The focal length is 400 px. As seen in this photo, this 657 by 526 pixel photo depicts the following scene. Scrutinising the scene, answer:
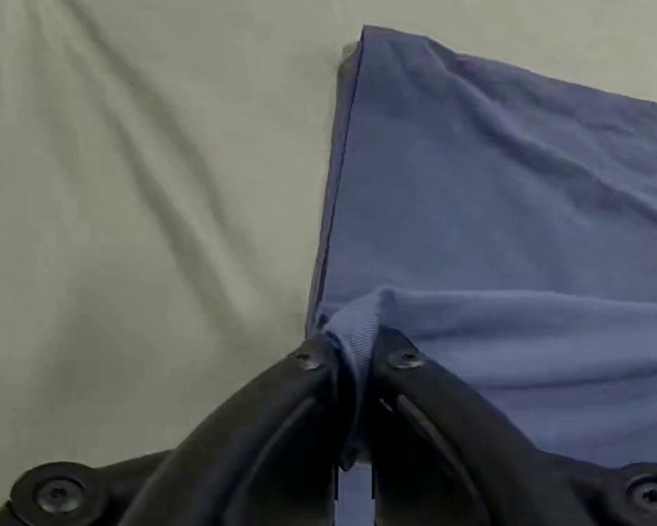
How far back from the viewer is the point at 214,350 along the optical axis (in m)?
0.175

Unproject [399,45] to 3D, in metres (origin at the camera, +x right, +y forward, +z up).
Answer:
(0.046, 0.233, 0.141)

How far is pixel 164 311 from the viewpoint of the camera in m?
0.177

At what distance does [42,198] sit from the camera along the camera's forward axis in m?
0.182

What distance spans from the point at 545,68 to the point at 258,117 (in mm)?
235

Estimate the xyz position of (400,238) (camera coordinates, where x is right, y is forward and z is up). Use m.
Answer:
(0.034, 0.193, 0.011)

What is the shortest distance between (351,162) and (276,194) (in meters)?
0.044

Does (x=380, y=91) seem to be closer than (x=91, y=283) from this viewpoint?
No

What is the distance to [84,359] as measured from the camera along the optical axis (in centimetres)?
16.4

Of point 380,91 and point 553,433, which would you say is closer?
point 553,433

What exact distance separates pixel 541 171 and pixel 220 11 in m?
0.246

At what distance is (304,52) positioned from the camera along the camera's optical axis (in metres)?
0.240

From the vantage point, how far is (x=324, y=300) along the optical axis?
18.6 centimetres

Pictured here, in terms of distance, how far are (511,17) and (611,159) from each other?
164 millimetres

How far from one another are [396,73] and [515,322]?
0.537ft

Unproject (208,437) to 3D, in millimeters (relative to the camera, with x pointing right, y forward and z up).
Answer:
(-23, 75, -35)

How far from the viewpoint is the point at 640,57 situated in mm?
303

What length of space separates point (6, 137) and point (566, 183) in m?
0.337

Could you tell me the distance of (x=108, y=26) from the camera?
0.747ft

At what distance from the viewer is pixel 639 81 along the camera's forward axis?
285 millimetres
